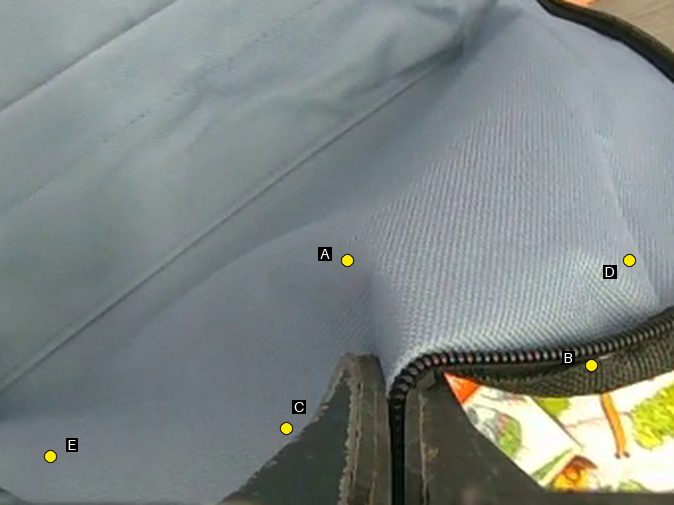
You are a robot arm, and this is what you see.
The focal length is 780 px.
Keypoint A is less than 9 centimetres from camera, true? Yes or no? No.
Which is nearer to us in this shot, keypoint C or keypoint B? Keypoint B.
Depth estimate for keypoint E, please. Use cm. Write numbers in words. Twenty-five centimetres.
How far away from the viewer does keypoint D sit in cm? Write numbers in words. Fifteen centimetres.
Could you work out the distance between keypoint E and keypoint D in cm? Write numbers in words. Nineteen centimetres.
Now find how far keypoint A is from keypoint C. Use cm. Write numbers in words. Four centimetres.
